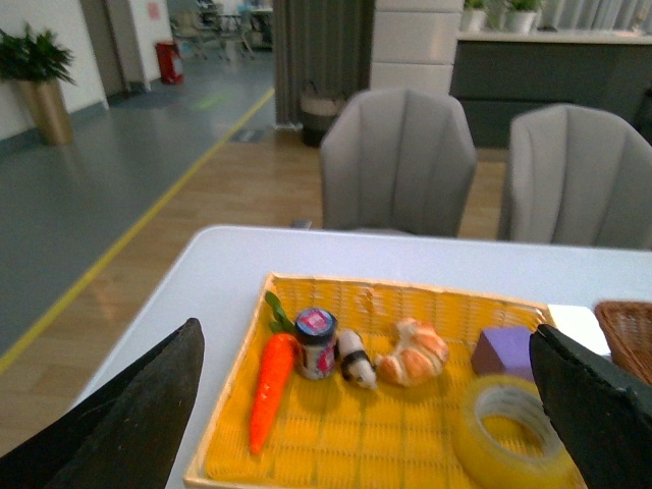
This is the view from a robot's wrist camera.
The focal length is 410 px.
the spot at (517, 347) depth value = 46.5 cm.
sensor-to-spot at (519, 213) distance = 98.1 cm.
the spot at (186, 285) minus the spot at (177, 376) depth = 60.0 cm.
